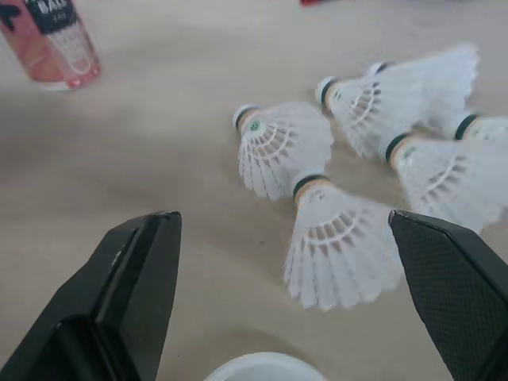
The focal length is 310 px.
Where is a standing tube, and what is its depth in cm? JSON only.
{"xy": [52, 39], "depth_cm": 26.6}
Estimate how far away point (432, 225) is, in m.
0.079
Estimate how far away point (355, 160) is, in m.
0.219
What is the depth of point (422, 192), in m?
0.178
